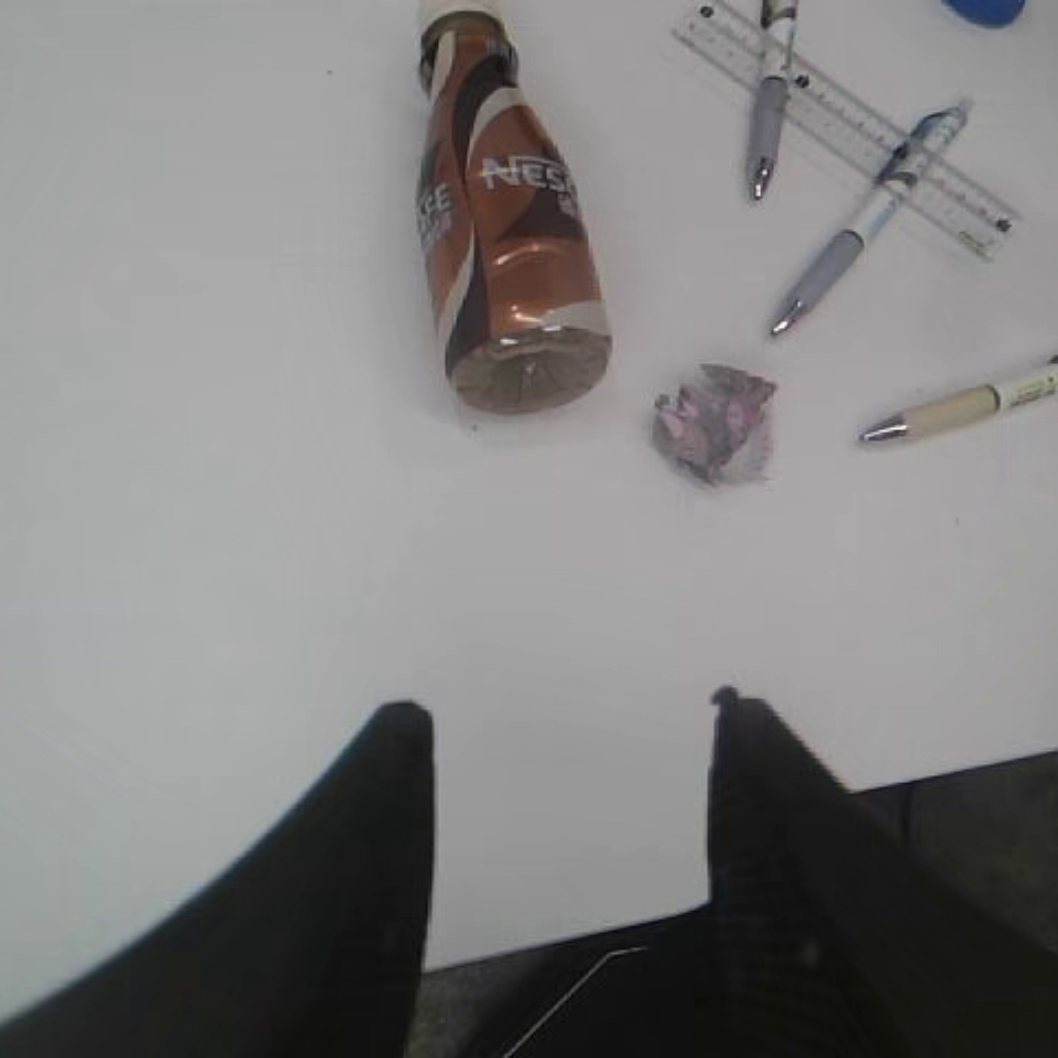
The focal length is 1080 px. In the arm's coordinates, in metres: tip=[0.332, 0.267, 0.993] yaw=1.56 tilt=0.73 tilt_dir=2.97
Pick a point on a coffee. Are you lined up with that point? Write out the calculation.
Coffee: pixel (510, 232)
Going straight down, the gripper lands at: (459, 848)
Error right in the picture ≈ 0.006 m
Error up in the picture ≈ 0.187 m
Picture right, in the arm's axes = (cos(yaw), sin(yaw)) = (cos(1.56), sin(1.56)) = (0.011, 1.000)
Picture up, in the arm's axes = (-sin(yaw), cos(yaw)) = (-1.000, 0.011)
Move = error right × picture right + error up × picture up = 0.006 × (0.011, 1.000) + 0.187 × (-1.000, 0.011) = (-0.187, 0.008) m
Goal = tip + move = (0.332, 0.267) + (-0.187, 0.008) = (0.145, 0.275) m
Length of the move = √((-0.187)² + 0.008²) = 0.187 m
Lined up (within 0.02 m)? 0.187 ≥ 0.02, so no
